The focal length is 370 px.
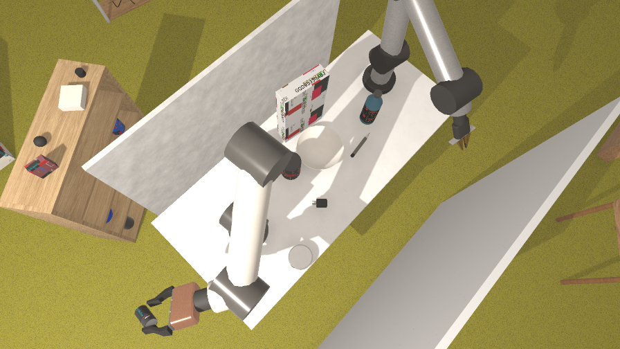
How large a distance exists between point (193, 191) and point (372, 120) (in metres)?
0.74

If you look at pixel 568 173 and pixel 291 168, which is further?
pixel 291 168

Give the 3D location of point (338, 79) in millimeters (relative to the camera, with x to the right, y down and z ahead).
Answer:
(117, -397, 1539)

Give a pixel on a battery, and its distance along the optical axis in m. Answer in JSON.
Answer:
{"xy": [145, 316], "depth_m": 0.928}

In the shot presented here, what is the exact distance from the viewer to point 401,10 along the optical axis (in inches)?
45.36

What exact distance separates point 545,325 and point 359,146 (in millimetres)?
1664

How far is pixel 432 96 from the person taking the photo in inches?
45.32

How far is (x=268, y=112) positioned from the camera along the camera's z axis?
75.63 inches

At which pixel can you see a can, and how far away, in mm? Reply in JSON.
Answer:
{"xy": [300, 257], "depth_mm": 1270}

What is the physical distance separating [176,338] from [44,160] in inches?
45.81

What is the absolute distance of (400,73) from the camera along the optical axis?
1.57 meters

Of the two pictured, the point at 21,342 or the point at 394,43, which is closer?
the point at 394,43

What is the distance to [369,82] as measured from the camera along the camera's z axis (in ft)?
4.93

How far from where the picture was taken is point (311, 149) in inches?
56.29

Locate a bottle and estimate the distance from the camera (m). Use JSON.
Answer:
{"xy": [371, 107], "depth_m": 1.353}

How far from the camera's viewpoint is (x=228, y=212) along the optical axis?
1.12 m

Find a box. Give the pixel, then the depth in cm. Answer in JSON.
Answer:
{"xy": [301, 102], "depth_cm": 121.8}

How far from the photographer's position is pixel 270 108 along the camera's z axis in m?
1.90

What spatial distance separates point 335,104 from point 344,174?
30.0cm

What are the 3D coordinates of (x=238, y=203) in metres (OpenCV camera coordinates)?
(-0.165, 0.068, 0.848)

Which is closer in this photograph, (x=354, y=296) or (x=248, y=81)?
(x=248, y=81)
